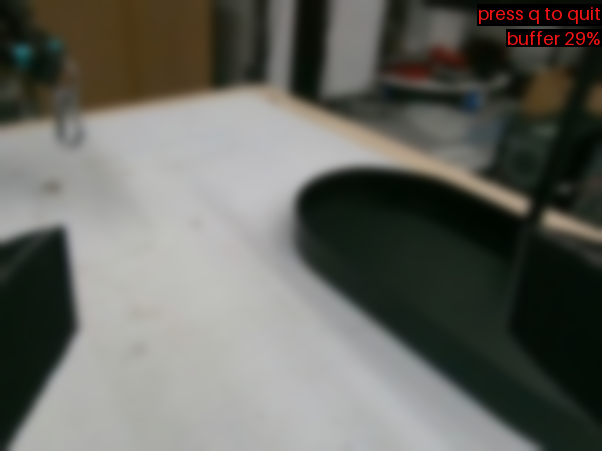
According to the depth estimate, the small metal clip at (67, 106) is 13.2 inches from the camera.
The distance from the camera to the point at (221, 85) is 103.3 inches.
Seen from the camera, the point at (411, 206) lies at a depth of 17.4 inches.
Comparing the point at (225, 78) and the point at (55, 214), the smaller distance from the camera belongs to the point at (55, 214).
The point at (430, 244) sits 15.5 inches from the camera.
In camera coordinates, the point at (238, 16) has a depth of 90.7 inches.
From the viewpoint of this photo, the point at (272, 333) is 11.6 inches away.
